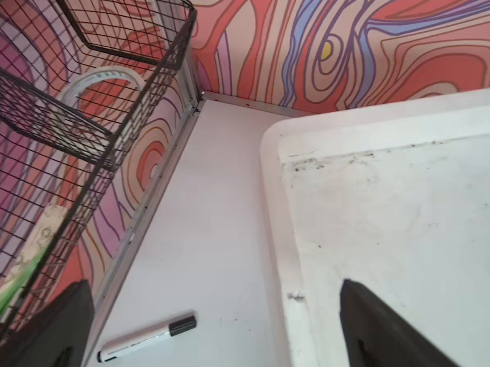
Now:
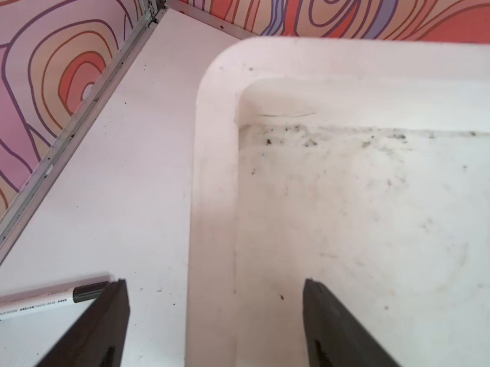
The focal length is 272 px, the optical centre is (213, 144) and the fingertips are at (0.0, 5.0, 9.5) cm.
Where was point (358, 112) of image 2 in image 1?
[344, 145]
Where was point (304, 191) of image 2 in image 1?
[321, 191]
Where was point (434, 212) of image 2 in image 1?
[397, 190]
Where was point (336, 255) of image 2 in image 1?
[345, 221]
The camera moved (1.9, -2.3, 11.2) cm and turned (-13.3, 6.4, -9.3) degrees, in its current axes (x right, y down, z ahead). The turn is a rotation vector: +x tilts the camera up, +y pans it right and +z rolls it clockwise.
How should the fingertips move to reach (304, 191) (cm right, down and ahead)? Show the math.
Same point in image 1: (321, 191)
Lens distortion: small
Corrected for the turn = (321, 191) rotated by (13.3, -6.4, 9.3) degrees = (282, 141)
Disparity in y = 141 - 191 = -50 px
Pixels from centre = 141 - 144 = -3 px
Depth = (focal length · move down - pixels from centre · move ahead) / disparity = (272 · (-2.3) - (-3) · 11.2) / (-50) = (-625.6 - (-33.6)) / (-50) = -592 / (-50) = 11.8 cm
Right of the camera = (x - centre x) · depth / focal length = (304 - 213) · 11.8 / 272 = 3.9 cm
Down from the camera = (y - centre y) · depth / focal length = (191 - 144) · 11.8 / 272 = 2.0 cm
From the fingertips = (right, down, depth) - fingertips = (3.9, 2.0, 11.8) - (0.0, 5.0, 9.5) = (3.9, -3.0, 2.3) cm
Between the fingers? no
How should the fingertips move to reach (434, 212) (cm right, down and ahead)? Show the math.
Same point in image 1: (397, 190)
Lens distortion: small
Corrected for the turn = (397, 190) rotated by (13.3, -6.4, 9.3) degrees = (348, 150)
Disparity in x = 348 - 434 = -86 px
Pixels from centre = 348 - 213 = 135 px
Depth = (focal length · move right - pixels from centre · move ahead) / disparity = (272 · 1.9 - 135 · 11.2) / (-86) = (516.8 - 1512) / (-86) = -995.2 / (-86) = 11.6 cm
Right of the camera ≈ 9.4 cm
Down from the camera ≈ 2.7 cm
From the fingertips = (right, down, depth) - fingertips = (9.4, 2.7, 11.6) - (0.0, 5.0, 9.5) = (9.4, -2.3, 2.1) cm
Between the fingers? no
